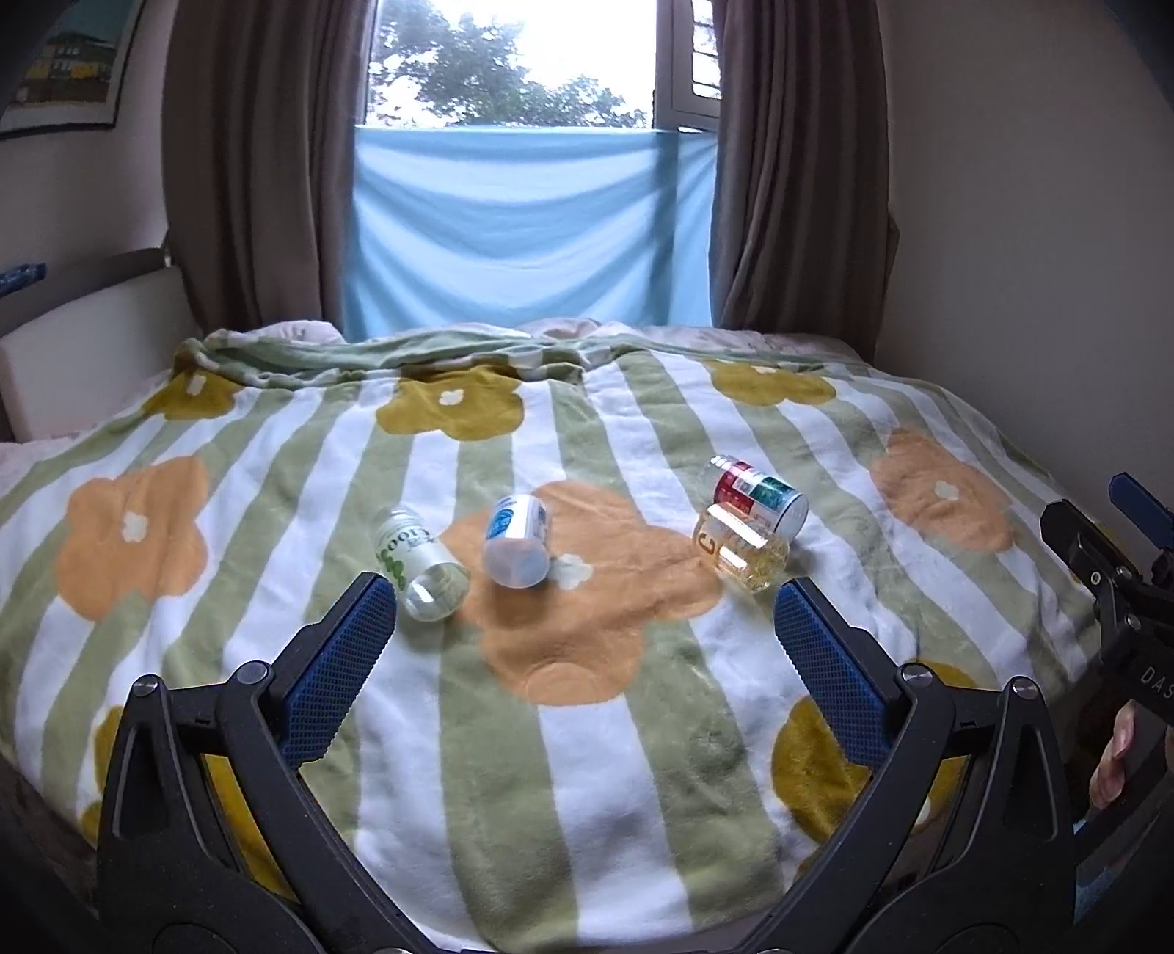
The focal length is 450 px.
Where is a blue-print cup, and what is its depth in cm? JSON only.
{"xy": [516, 540], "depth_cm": 39.5}
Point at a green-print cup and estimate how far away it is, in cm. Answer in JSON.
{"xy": [420, 569], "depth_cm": 34.9}
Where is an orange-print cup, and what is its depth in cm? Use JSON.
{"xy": [742, 552], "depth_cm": 40.2}
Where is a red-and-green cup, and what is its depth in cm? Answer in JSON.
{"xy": [756, 496], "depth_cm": 46.7}
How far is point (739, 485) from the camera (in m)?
0.49
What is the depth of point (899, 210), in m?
0.95
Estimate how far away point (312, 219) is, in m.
0.85
